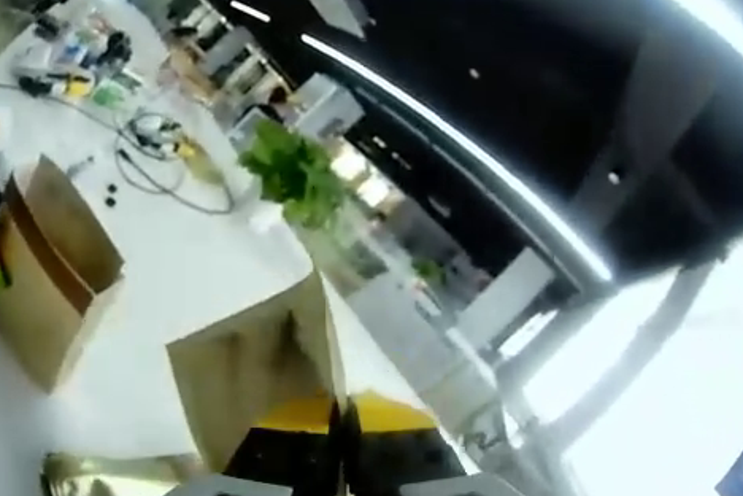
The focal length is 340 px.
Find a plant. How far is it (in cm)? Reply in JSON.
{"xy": [292, 170], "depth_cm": 90.1}
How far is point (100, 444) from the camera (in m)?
0.20
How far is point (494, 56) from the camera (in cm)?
247.5
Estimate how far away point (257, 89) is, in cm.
546.7
